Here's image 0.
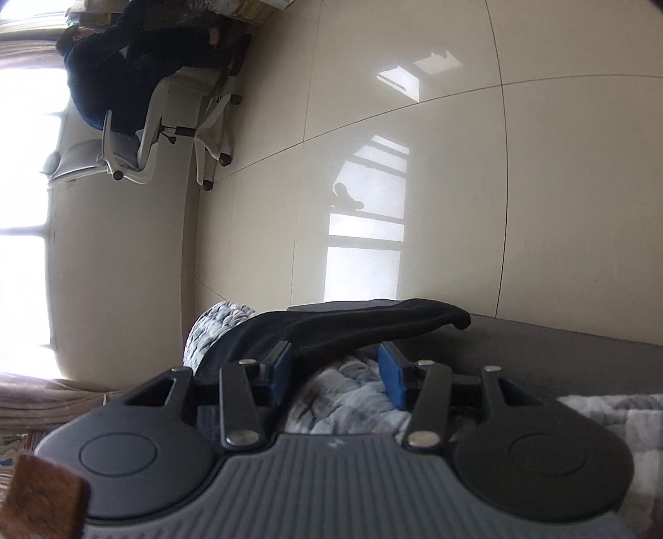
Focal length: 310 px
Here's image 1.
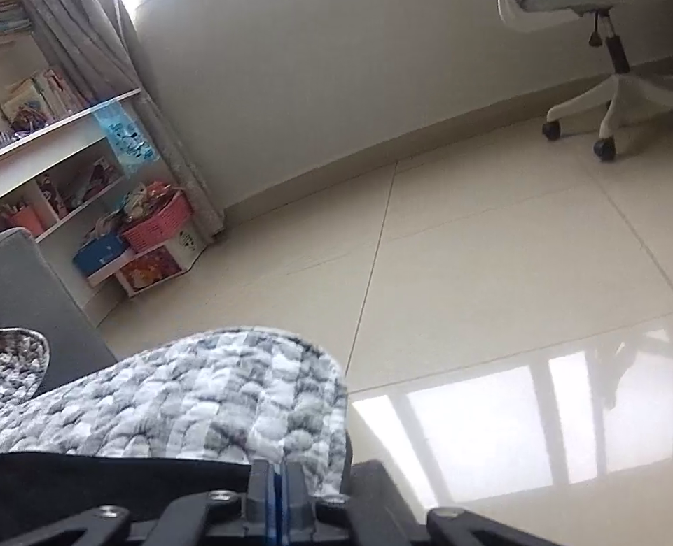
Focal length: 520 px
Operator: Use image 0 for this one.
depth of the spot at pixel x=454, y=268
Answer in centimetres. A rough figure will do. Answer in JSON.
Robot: {"answer_cm": 47}
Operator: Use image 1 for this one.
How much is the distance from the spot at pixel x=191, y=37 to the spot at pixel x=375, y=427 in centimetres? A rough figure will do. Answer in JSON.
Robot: {"answer_cm": 175}
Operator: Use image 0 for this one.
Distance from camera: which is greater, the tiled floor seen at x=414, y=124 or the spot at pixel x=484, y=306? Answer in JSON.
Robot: {"answer": "tiled floor seen at x=414, y=124"}
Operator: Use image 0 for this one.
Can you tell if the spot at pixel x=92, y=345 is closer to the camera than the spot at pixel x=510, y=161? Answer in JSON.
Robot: {"answer": false}
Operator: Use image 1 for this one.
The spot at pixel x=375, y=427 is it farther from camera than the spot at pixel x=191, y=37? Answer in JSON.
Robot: {"answer": false}
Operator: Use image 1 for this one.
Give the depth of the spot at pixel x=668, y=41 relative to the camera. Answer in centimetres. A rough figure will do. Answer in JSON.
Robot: {"answer_cm": 154}
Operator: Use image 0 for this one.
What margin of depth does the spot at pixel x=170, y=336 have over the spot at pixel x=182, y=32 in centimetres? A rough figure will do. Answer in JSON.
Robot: {"answer_cm": 81}
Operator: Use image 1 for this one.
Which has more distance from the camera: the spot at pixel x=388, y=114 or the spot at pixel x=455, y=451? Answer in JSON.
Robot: {"answer": "spot at pixel x=388, y=114"}
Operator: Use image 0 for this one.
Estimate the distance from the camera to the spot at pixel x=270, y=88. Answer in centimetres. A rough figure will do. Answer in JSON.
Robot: {"answer_cm": 105}
